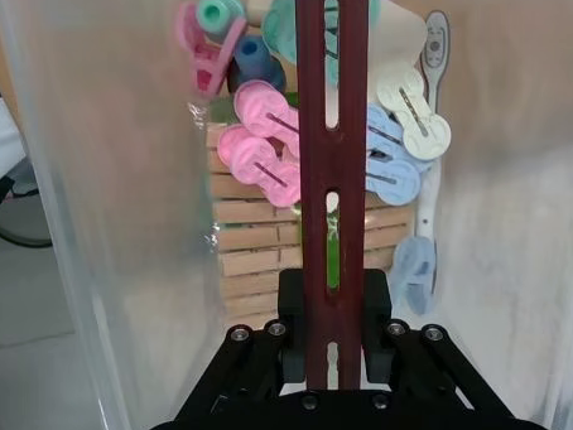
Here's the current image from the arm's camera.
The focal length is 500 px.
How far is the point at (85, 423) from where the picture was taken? 45.3 inches.
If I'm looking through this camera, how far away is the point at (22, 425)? 44.5 inches.
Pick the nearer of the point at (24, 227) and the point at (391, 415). The point at (391, 415).
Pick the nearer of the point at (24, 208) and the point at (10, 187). The point at (10, 187).
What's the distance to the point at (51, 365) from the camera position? 42.7 inches.
